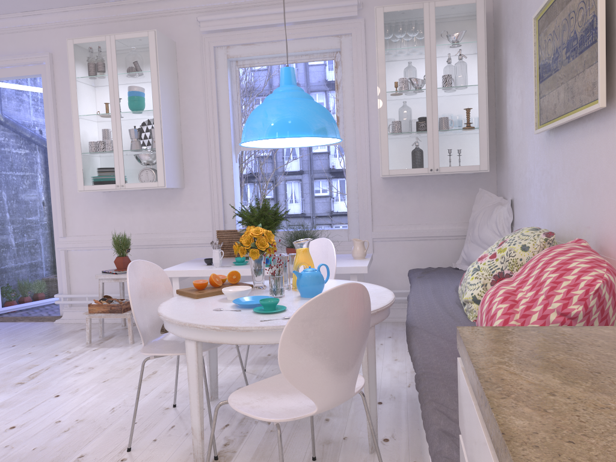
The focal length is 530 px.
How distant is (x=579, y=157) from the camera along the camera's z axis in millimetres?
2398

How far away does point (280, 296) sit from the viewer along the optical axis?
8.54 ft

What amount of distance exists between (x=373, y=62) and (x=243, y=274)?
2.13 meters

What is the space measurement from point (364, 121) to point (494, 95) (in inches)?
42.6

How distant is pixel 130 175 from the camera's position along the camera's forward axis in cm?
455

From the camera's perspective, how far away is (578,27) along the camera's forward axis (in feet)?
7.12

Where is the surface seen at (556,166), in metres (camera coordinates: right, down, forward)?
(1.28, -0.33, 2.75)

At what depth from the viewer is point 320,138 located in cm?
313

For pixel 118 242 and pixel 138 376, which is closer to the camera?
pixel 138 376

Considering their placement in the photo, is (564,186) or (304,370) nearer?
(304,370)

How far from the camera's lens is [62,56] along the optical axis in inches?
197

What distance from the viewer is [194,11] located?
15.6 ft

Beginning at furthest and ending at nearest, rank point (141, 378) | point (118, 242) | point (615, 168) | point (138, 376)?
1. point (118, 242)
2. point (138, 376)
3. point (141, 378)
4. point (615, 168)

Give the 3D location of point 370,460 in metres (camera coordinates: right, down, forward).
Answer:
(0.26, 0.96, 2.24)

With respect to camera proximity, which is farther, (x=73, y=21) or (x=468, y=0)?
(x=73, y=21)

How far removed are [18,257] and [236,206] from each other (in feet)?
8.74

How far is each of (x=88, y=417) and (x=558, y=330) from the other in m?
2.57

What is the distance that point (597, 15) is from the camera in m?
1.97

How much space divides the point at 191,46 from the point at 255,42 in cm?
59

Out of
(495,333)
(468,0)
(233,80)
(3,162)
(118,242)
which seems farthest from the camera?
(3,162)

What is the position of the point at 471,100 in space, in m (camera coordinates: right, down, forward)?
(1.24, -0.99, 4.04)

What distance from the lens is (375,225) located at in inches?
182

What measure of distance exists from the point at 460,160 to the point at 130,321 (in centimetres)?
287
